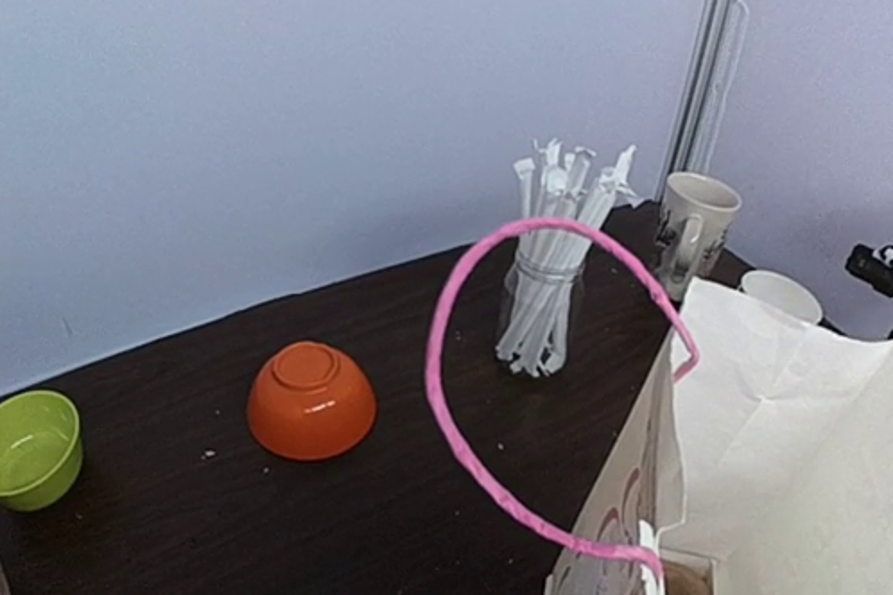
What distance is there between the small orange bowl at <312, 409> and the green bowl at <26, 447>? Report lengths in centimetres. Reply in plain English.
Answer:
A string stretched from the small orange bowl at <312, 409> to the green bowl at <26, 447> would measure 27.4cm.
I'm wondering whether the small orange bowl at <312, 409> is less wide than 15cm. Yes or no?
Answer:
yes
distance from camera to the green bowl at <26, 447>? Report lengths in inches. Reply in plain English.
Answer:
The camera sees the green bowl at <26, 447> at a depth of 16.6in.
